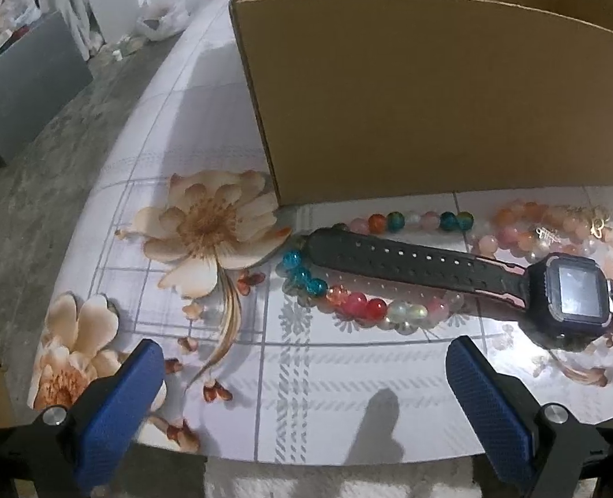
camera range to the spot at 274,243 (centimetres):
18
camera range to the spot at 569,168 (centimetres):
16
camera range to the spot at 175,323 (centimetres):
16
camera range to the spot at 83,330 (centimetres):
15
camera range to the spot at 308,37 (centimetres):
10
